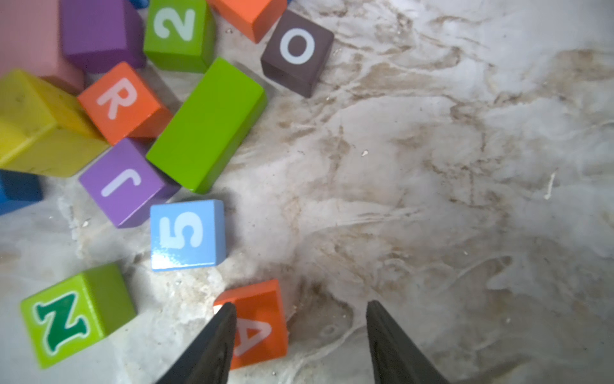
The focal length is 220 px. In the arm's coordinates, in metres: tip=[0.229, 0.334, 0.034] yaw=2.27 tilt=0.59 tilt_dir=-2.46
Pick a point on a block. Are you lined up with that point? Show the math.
Block: at (263, 319)
Going straight down, the gripper lands at: (303, 298)
Gap right in the image ~ -0.018 m
Gap up in the image ~ -0.003 m
Image right, in the arm's axes = (cos(yaw), sin(yaw)) = (cos(2.27), sin(2.27)) = (-0.644, 0.765)
Image up, in the arm's axes = (-sin(yaw), cos(yaw)) = (-0.765, -0.644)
Move = gap right * image right + gap up * image up = -0.018 * (-0.644, 0.765) + (-0.003) * (-0.765, -0.644) = (0.014, -0.012) m
Goal = tip + move = (0.229, 0.334) + (0.014, -0.012) = (0.243, 0.322) m
Distance to move = sqrt(0.014**2 + (-0.012)**2) = 0.018 m
Lined up (within 0.02 m)? 0.018 < 0.02, so yes
